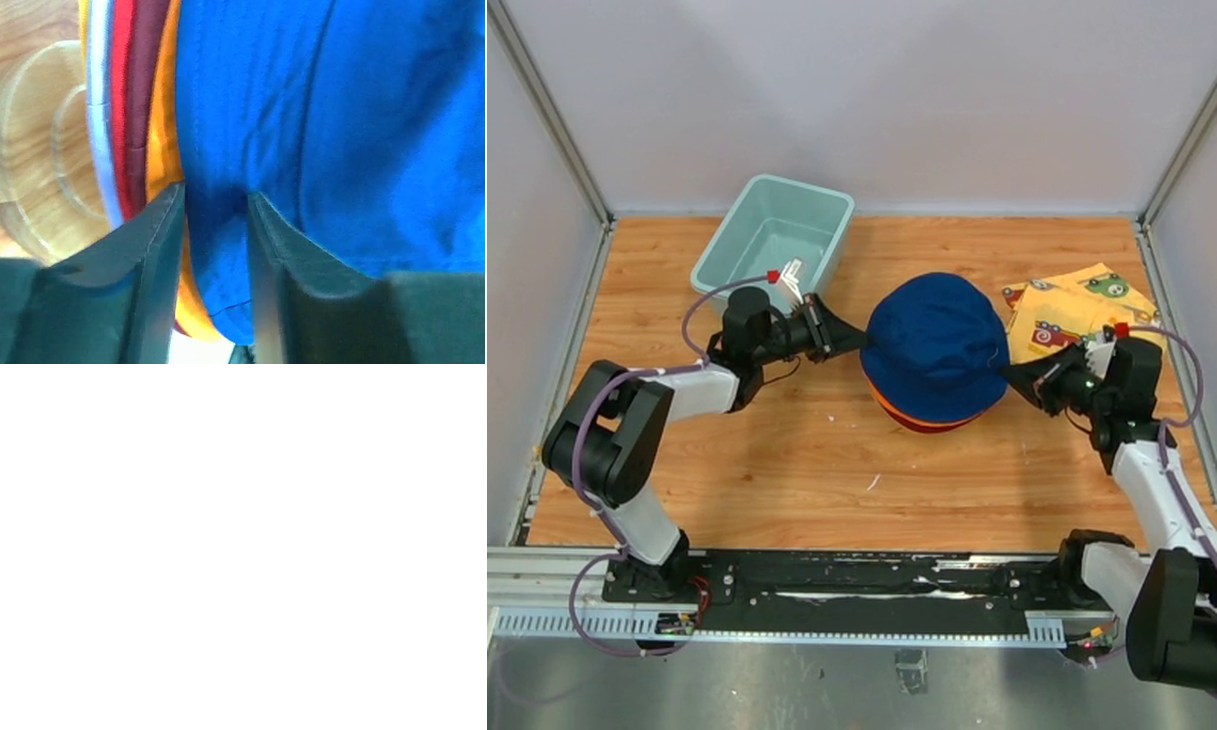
1. Do we move right or left to line up with the navy hat seen at (348, 74)?
Aligning the TCP with the navy hat seen at (348, 74) requires a shift to the right.
2. how much further does the gripper need to advance to be level with the navy hat seen at (348, 74)
[metres]
The forward offset of the navy hat seen at (348, 74) from the gripper's fingertips along the tool axis is 0.029 metres.
